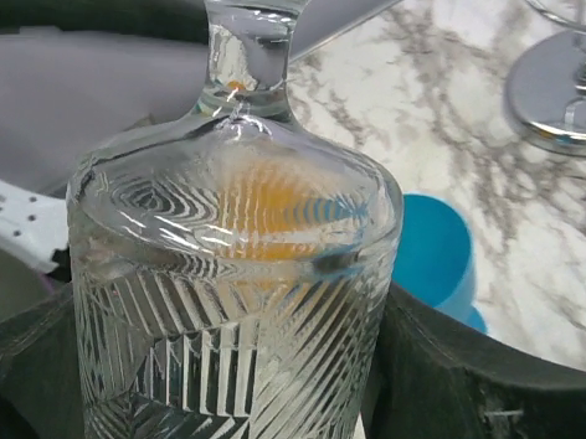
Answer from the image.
Input: Need depth of the spot at [90, 306] from the camera.
Output: The spot at [90, 306] has a depth from the camera of 8.6 centimeters.
Input: From the camera's viewpoint, is the spot at [50, 86] closer in than the spot at [435, 411]? (yes/no)
Output: No.
Input: Using depth, how far is the spot at [211, 289] from the spot at [90, 306]?
Output: A string stretched from the spot at [211, 289] to the spot at [90, 306] would measure 2.7 centimeters.
Input: Who's farther from the camera here, the spot at [72, 315] or the spot at [494, 197]?
Output: Of the spot at [72, 315] and the spot at [494, 197], the one with the larger depth is the spot at [494, 197].
